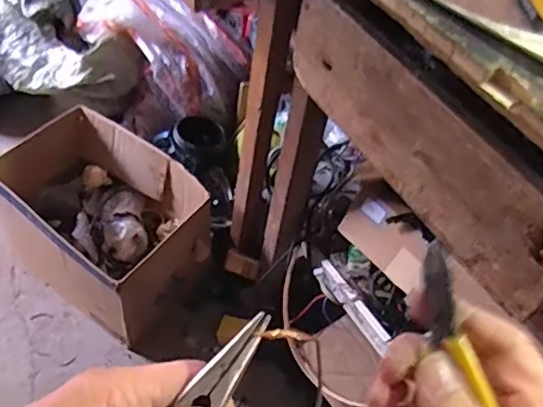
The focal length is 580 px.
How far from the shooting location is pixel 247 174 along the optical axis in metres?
1.054

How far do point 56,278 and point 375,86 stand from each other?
0.834 metres

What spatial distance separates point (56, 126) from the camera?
114.3 centimetres

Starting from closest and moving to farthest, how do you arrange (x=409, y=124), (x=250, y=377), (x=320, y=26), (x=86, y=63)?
1. (x=409, y=124)
2. (x=320, y=26)
3. (x=250, y=377)
4. (x=86, y=63)

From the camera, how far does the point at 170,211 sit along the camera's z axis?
47.47 inches

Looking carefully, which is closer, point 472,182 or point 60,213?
point 472,182

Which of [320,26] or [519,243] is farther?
[320,26]

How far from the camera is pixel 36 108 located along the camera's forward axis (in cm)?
144.7

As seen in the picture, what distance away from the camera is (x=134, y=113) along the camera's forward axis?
4.543ft

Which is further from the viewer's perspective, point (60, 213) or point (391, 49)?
point (60, 213)

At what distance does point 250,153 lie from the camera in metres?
1.006

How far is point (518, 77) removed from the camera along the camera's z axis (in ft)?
1.422

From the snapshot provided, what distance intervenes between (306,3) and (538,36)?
26.3cm

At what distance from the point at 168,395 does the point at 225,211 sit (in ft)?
3.485

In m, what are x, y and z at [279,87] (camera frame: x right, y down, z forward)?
(0.013, -0.181, 0.898)

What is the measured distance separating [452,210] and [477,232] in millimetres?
34

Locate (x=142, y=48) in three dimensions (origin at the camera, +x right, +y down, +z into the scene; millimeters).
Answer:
(-289, -349, 1293)

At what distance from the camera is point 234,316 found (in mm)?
1160

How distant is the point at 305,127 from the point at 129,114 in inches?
28.06

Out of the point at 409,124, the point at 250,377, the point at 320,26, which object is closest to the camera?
the point at 409,124

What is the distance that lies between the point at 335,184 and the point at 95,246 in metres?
0.476

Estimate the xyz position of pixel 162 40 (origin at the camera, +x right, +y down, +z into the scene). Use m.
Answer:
(-0.247, -0.370, 1.308)

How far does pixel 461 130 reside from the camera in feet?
1.664
